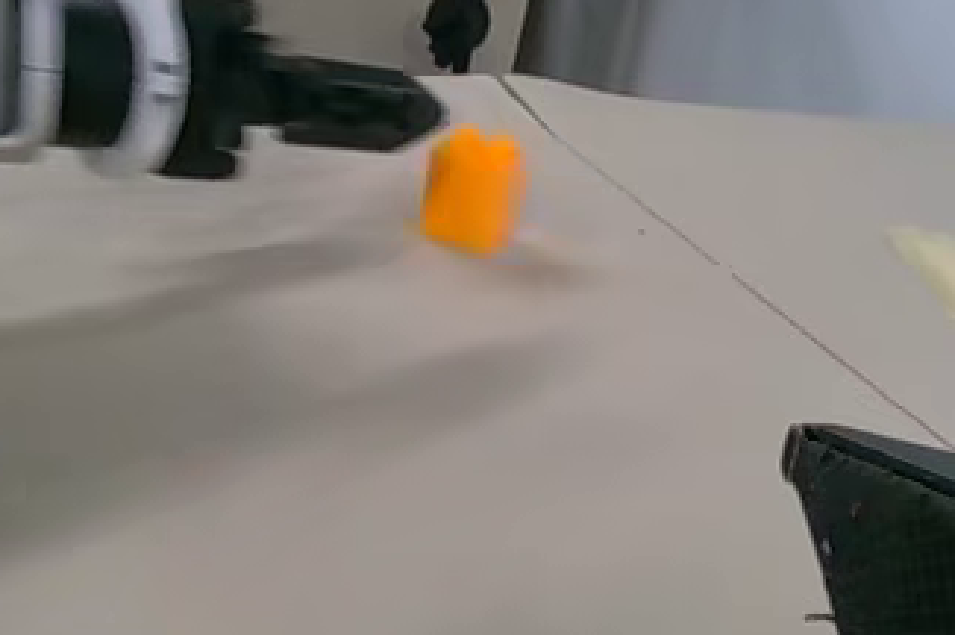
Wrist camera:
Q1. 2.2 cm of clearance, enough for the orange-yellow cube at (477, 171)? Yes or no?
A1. No

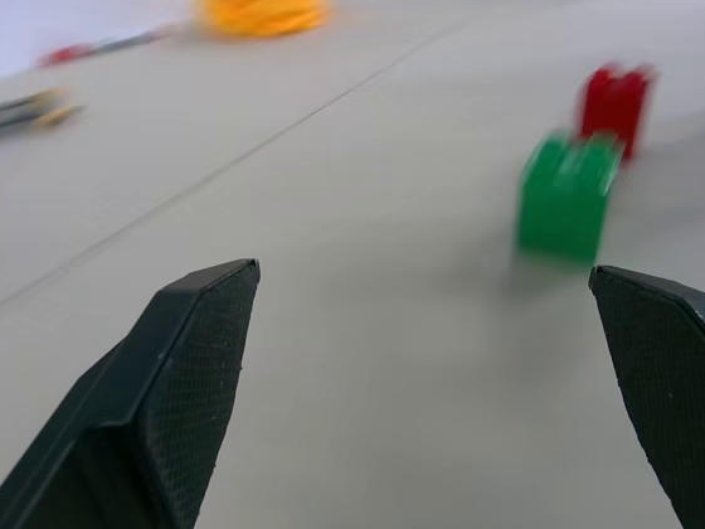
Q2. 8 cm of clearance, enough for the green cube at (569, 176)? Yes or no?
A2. Yes

